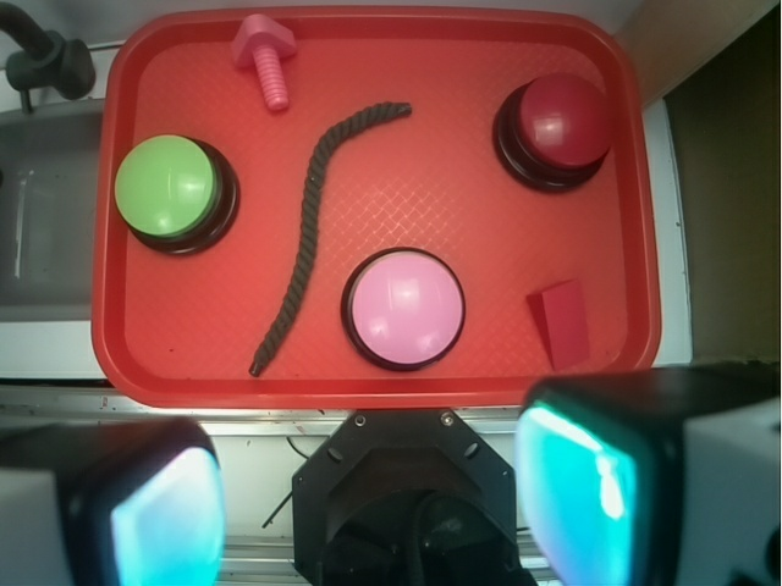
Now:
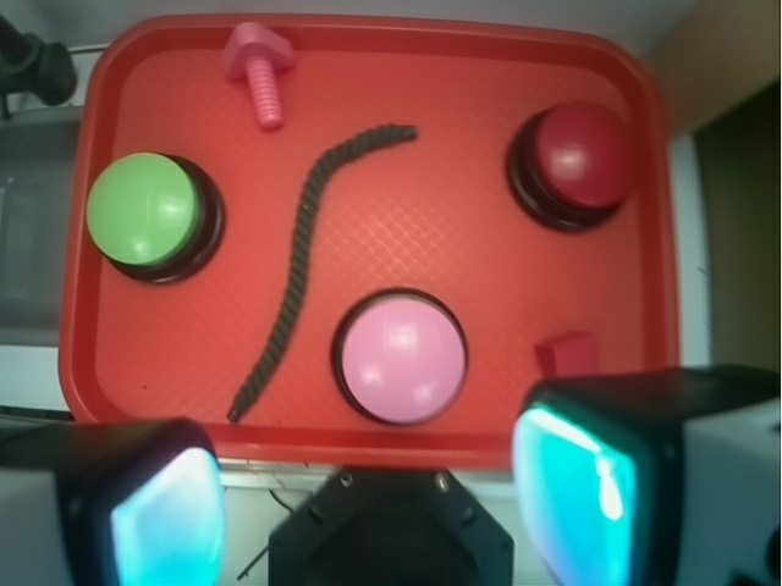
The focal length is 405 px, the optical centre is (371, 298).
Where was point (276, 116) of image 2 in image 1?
[283, 99]
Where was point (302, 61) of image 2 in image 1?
[304, 49]
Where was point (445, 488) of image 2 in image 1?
[450, 425]
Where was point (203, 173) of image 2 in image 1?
[218, 153]
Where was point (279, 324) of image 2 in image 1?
[293, 285]
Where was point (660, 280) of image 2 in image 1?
[639, 233]
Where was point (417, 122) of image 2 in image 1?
[411, 100]
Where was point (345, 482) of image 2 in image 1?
[359, 424]
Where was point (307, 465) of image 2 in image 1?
[324, 412]
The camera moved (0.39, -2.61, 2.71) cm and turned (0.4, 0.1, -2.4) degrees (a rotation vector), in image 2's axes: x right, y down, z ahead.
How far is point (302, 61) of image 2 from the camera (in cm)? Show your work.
Same point in image 1: (304, 49)
Lens distortion: too large to triangulate
Depth ≈ 28.3 cm
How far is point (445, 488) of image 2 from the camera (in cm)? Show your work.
Same point in image 1: (450, 425)
Lens distortion: small
With the camera's turn undone = (450, 425) rotated by (-0.4, -0.1, 2.4) degrees = (444, 431)
Disparity in y = 431 - 488 = -57 px
Pixels from centre = 431 - 298 = 133 px
Depth = (focal length · move down - pixels from centre · move ahead) / disparity = (405 · (-2.61) - 133 · 2.71) / (-57) = (-1057.05 - 360.43) / (-57) = -1417.48 / (-57) = 24.9 cm
